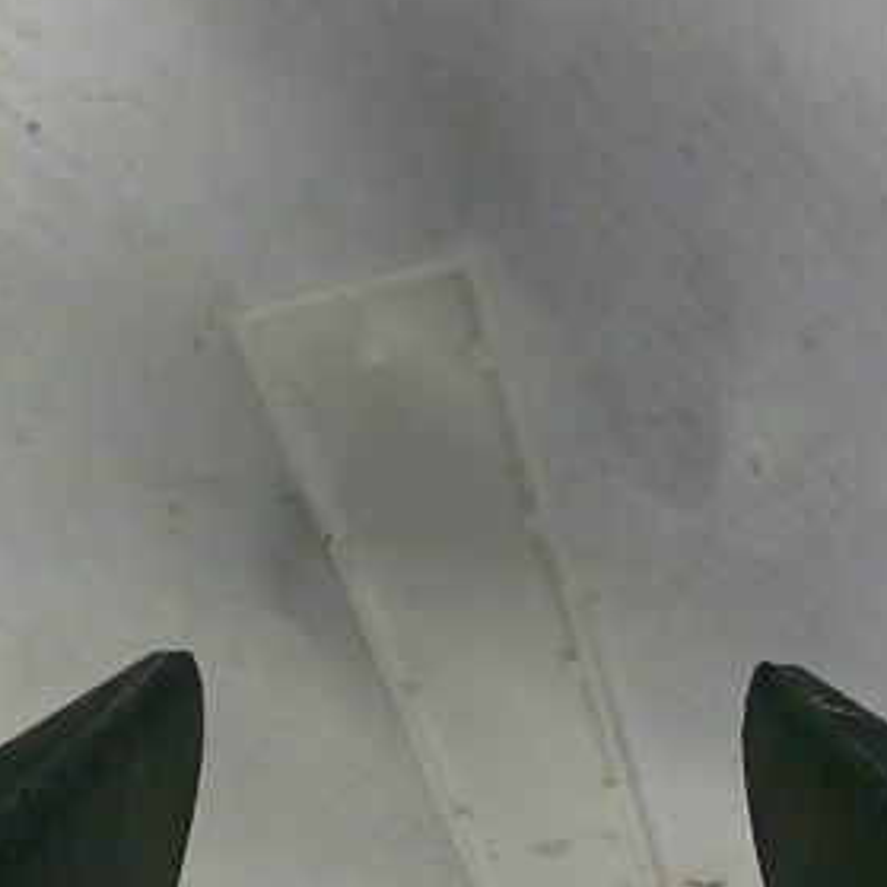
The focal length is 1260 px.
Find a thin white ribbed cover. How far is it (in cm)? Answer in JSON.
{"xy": [453, 535], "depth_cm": 16.4}
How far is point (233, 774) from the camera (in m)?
0.191
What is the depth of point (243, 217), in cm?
13.6
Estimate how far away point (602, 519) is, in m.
0.163
